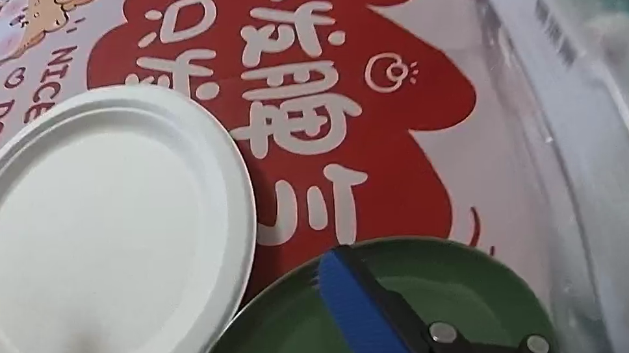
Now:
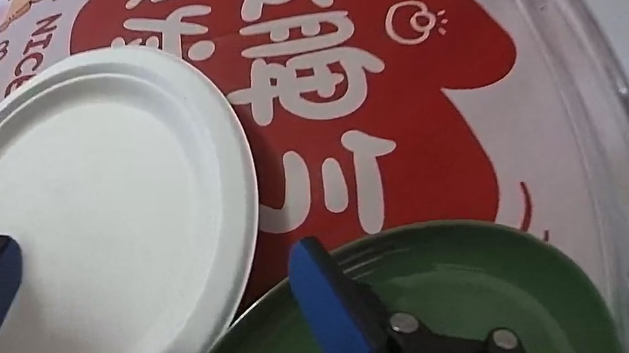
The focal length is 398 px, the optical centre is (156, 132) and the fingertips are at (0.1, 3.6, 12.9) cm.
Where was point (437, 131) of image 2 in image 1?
[403, 165]
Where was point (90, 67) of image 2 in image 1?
[108, 101]
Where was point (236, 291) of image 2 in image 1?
[238, 291]
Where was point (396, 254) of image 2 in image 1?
[374, 259]
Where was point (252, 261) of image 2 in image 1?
[251, 268]
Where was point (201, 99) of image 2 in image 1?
[209, 135]
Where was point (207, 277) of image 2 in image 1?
[214, 281]
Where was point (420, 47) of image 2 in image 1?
[393, 94]
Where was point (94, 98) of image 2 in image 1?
[111, 128]
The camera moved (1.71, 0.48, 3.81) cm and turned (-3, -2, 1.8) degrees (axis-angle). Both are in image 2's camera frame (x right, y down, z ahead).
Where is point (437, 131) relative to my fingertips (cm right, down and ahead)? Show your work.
Match in image 1: (403, 165)
Lens distortion: too large to triangulate
Depth ~ 14.2 cm
Right of the camera ~ 12.3 cm
Down from the camera ~ 0.0 cm
Offset = (right, down, depth) - fingertips = (12.3, 0.0, 14.2) - (0.1, 3.6, 12.9) = (12.2, -3.6, 1.3) cm
Is that point where the fingertips would close? no
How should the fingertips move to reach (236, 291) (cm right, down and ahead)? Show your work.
Match in image 1: (238, 291)
Lens distortion: too large to triangulate
Depth ~ 14.0 cm
Right of the camera ~ 3.0 cm
Down from the camera ~ 6.0 cm
Offset = (right, down, depth) - fingertips = (3.0, 6.0, 14.0) - (0.1, 3.6, 12.9) = (2.9, 2.4, 1.1) cm
Is that point where the fingertips would close? no
